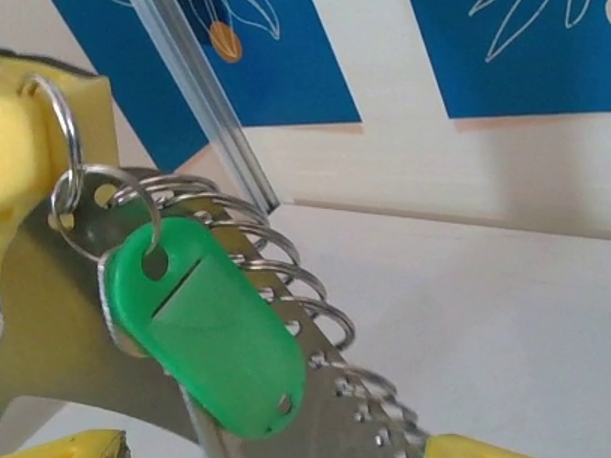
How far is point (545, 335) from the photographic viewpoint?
523 millimetres

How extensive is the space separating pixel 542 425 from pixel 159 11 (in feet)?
2.293

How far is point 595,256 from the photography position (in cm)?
57.7

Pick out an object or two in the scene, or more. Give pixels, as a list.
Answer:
- key (210, 328)
- keyring (285, 385)

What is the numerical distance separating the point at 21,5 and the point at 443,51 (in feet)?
1.694

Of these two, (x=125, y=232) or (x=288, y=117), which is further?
(x=288, y=117)

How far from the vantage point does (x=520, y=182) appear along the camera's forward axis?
0.634 meters

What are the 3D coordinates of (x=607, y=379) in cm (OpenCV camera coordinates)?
(23.2, 11.6, 46.4)

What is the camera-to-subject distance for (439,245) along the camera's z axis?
690mm

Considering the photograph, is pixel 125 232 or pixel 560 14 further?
pixel 560 14

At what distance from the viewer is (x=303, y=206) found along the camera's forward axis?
91.1cm

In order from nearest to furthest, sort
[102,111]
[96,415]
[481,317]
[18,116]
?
[18,116] < [102,111] < [481,317] < [96,415]

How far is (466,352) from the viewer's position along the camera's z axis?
0.542m

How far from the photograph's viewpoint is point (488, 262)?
63.1cm

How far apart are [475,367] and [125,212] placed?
0.478 m

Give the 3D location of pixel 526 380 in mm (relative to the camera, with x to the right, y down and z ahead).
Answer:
(181, 125, 492)

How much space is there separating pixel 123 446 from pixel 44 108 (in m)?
0.055

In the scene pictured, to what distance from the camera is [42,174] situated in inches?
3.59
